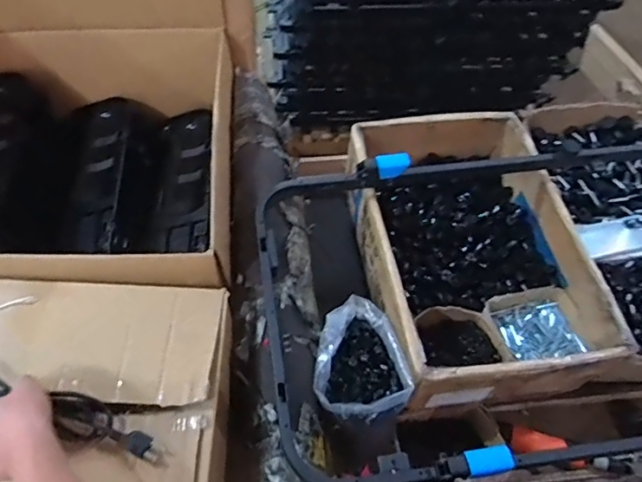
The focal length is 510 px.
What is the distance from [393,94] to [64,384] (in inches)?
63.76

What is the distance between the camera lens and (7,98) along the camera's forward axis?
98.4 centimetres

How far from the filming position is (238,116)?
1.006 m

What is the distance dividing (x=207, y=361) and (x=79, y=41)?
74.5 cm

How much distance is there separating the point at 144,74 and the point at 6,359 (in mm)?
654

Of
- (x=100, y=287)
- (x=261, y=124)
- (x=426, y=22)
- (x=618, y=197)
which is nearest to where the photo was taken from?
(x=100, y=287)

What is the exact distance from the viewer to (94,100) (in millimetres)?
1074

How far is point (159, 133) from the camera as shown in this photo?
1100 mm

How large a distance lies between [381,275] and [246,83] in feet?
1.613

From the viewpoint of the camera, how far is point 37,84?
1029mm

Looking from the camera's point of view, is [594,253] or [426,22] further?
[426,22]

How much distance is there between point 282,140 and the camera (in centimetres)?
100.1

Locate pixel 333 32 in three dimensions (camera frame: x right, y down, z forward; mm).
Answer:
(42, -708, 1725)

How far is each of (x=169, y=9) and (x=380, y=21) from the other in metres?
0.855

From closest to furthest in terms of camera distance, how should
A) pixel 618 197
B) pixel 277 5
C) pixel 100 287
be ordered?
1. pixel 100 287
2. pixel 618 197
3. pixel 277 5

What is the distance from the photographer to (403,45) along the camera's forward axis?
1.734m

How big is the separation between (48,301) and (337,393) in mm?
439

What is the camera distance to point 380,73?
6.153 ft

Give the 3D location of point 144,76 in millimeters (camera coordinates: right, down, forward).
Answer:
(-376, -349, 1056)

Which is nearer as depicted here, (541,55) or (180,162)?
(180,162)

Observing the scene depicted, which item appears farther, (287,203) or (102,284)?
(287,203)

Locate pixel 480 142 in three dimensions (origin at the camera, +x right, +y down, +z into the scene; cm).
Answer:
(32.7, -20.3, 106.6)

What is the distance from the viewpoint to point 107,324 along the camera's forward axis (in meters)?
0.688
